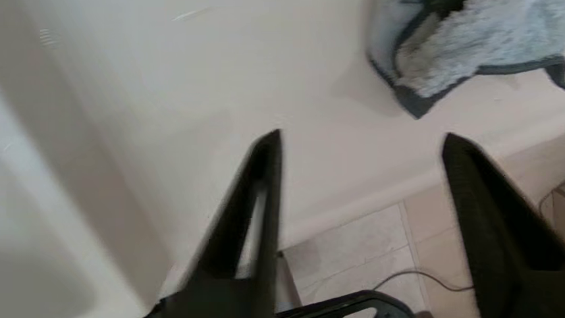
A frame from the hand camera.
i need the depth for the spot at pixel column 51, row 2
Answer in cm. Leave out the unit.
Answer: 22.7
i need the depth for the spot at pixel column 405, row 76
Answer in cm. Leave out the unit.
Answer: 20.5
i need the depth for the spot at pixel column 159, row 223
Answer in cm. Leave out the unit.
Answer: 27.8
i need the depth for the spot at pixel column 368, row 95
Answer in cm. Leave out the unit.
Answer: 25.8
i need the depth for the spot at pixel column 184, row 139
Answer in cm. Leave out the unit.
Answer: 25.8
